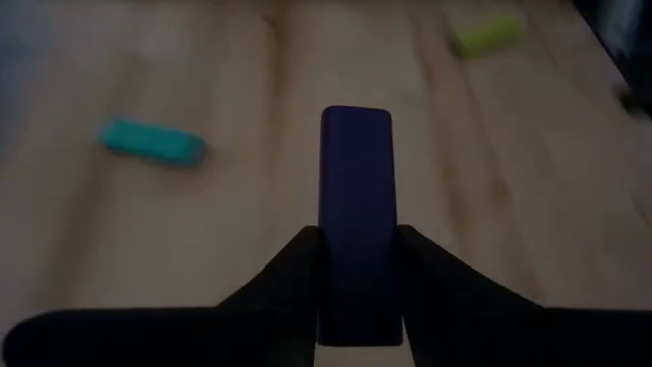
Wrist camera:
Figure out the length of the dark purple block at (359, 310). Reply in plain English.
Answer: Based on the photo, the length of the dark purple block at (359, 310) is estimated at 0.071 m.
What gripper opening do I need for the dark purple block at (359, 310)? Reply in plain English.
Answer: Edge to edge, the dark purple block at (359, 310) spans 0.022 m.
